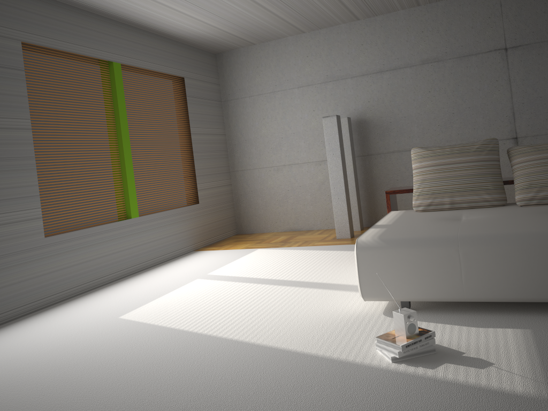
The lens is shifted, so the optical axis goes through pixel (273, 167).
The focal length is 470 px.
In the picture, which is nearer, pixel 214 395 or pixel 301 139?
pixel 214 395

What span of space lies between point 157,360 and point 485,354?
6.13 ft

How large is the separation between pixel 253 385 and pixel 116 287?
3.13m

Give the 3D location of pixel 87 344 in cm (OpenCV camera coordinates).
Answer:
(-132, 125, 335)

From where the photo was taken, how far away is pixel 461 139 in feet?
22.0

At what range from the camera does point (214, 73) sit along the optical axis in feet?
26.4

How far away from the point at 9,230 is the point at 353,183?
4474mm

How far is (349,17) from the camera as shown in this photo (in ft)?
22.9

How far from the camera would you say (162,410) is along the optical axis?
89.2 inches

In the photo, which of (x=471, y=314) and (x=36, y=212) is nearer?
(x=471, y=314)

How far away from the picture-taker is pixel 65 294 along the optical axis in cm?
478

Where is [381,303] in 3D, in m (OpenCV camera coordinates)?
(0.79, 1.00, 3.48)

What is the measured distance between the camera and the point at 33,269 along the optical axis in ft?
14.7

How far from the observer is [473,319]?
9.68ft

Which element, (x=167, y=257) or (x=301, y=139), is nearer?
(x=167, y=257)

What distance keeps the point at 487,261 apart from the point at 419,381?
104cm

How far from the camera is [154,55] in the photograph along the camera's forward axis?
6.56 meters

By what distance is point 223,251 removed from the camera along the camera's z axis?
259 inches

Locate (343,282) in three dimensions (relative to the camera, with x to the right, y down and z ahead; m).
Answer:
(0.61, 1.02, 4.19)

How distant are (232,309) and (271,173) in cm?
423

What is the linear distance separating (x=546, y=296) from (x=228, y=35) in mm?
5617

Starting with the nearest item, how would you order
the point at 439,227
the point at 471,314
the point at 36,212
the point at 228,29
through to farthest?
the point at 471,314 < the point at 439,227 < the point at 36,212 < the point at 228,29

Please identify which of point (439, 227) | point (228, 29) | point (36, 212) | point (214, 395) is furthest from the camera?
point (228, 29)
